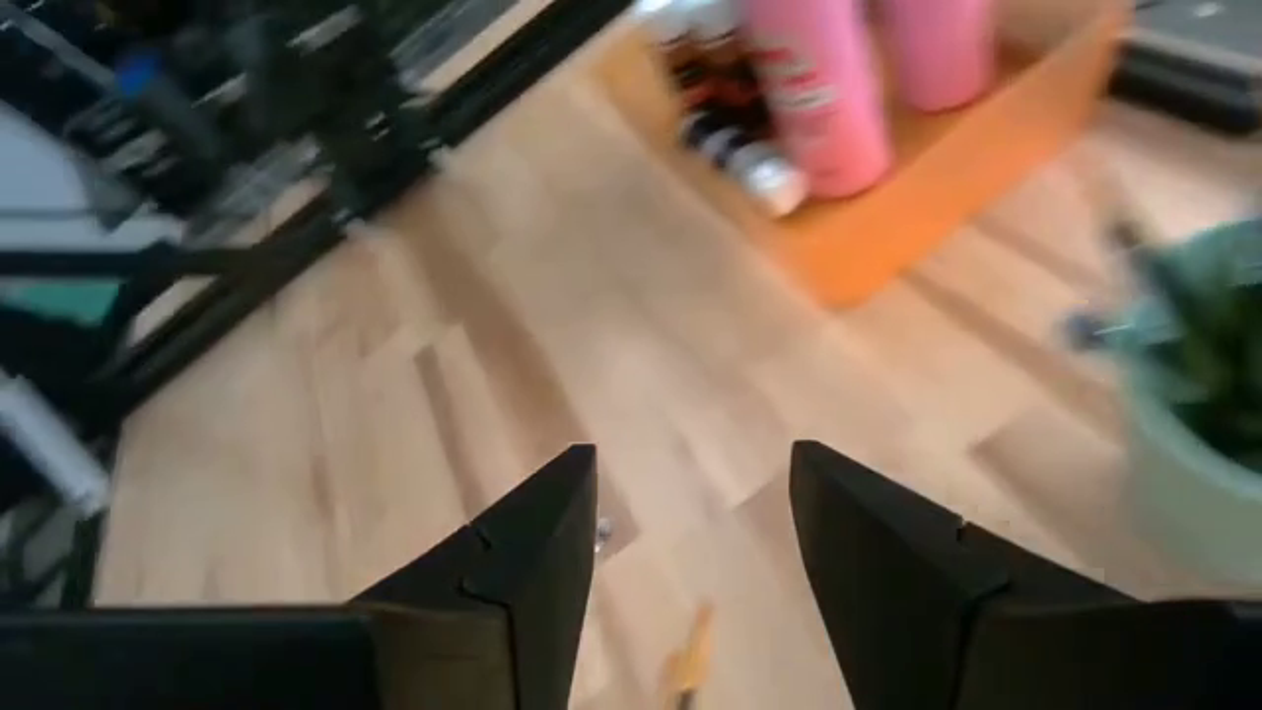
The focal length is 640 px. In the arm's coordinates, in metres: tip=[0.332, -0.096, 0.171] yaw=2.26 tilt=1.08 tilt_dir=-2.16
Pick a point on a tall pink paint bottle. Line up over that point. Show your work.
Tall pink paint bottle: pixel (809, 32)
Where the gripper would land: (901, 667)
Offset right in the image ≈ 0.035 m, after correcting for the viewing angle (in raw pixels, the point is left of the landing spot)
Offset up in the image ≈ 0.231 m
Image right, in the arm's axes = (cos(yaw), sin(yaw)) = (cos(2.26), sin(2.26)) = (-0.636, 0.772)
Image up, in the arm's axes = (-sin(yaw), cos(yaw)) = (-0.772, -0.636)
Move = offset right * image right + offset up * image up = 0.035 * (-0.636, 0.772) + 0.231 * (-0.772, -0.636) = (-0.201, -0.120) m
Goal = tip + move = (0.332, -0.096) + (-0.201, -0.120) = (0.131, -0.216) m
Distance to move = sqrt((-0.201)^2 + (-0.120)^2) = 0.234 m
Lined up before moving (within 0.02 m)? 0.234 >= 0.02, so no
